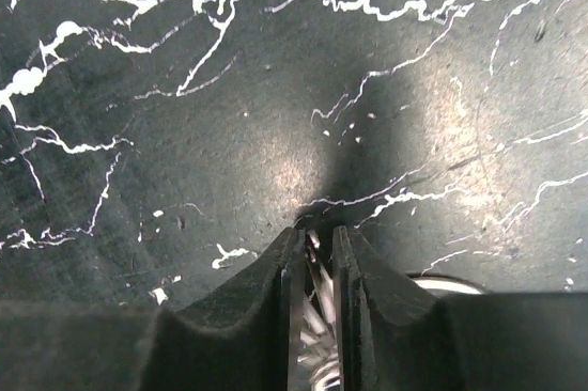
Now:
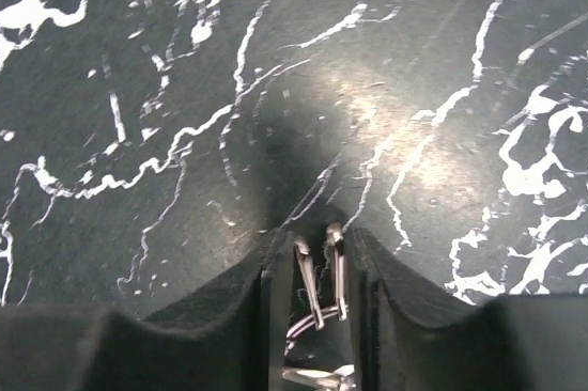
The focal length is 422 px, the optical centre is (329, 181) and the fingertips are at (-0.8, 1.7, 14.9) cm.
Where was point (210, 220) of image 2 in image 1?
[443, 97]
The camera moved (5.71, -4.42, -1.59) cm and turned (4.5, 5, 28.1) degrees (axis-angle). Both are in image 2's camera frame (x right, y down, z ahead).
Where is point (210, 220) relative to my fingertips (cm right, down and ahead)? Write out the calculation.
Same point in image 1: (443, 97)
Lens distortion: small
With the camera's turn undone = (443, 97) rotated by (-4.5, -5, -28.1) degrees = (361, 97)
Parallax in x = 361 - 210 = 151 px
Pixels from centre = 361 - 329 = 32 px
Depth = (focal length * move right - pixels from centre * move ahead) / parallax = (422 * 5.71 - 32 * (-1.59)) / 151 = (2409.62 - (-50.88)) / 151 = 2460.5 / 151 = 16.3 cm
Right of the camera = (x - centre x) * depth / focal length = (210 - 329) * 16.3 / 422 = -4.6 cm
Down from the camera = (y - centre y) * depth / focal length = (220 - 181) * 16.3 / 422 = 1.5 cm
From the fingertips = (right, down, depth) - fingertips = (-4.6, 1.5, 16.3) - (-0.8, 1.7, 14.9) = (-3.8, -0.2, 1.4) cm
Is that point where the fingertips would close? maybe
